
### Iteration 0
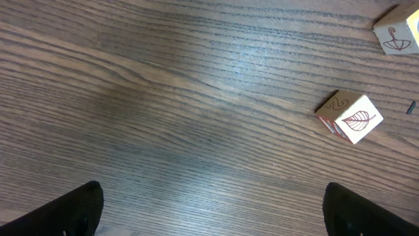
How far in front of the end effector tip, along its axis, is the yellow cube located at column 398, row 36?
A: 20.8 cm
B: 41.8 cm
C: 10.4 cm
C

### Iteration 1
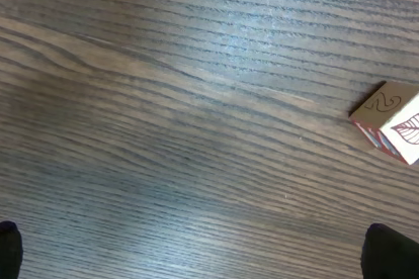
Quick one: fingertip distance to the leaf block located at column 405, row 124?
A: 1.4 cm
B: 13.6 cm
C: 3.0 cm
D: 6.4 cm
B
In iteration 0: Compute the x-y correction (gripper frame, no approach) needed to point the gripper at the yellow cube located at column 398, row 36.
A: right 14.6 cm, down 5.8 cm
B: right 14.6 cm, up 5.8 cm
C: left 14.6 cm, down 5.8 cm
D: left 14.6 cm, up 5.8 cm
B
